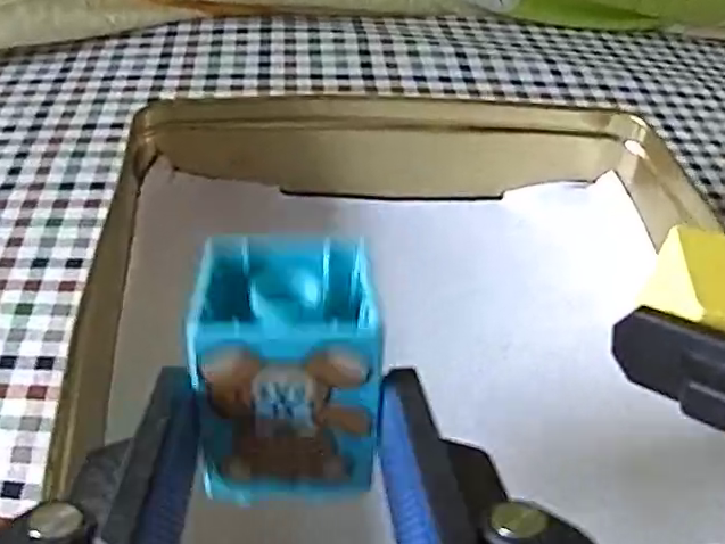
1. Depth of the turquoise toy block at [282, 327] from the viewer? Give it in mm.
102
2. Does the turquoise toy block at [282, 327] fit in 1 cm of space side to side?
No.
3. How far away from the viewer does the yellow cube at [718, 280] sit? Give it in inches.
5.2
